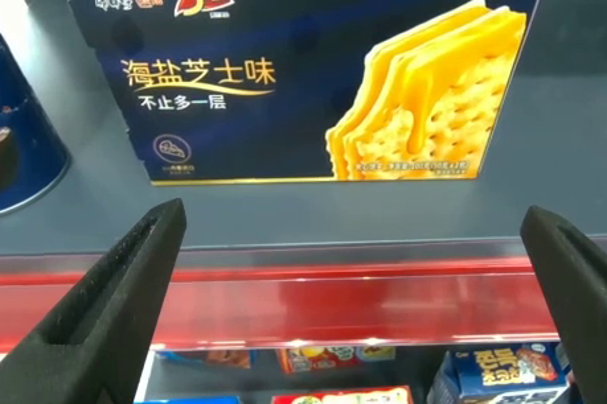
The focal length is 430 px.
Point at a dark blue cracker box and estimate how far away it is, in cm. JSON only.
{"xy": [499, 382], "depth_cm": 38.2}
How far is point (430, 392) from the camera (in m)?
0.47
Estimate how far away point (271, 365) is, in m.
0.54
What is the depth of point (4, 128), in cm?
18.0
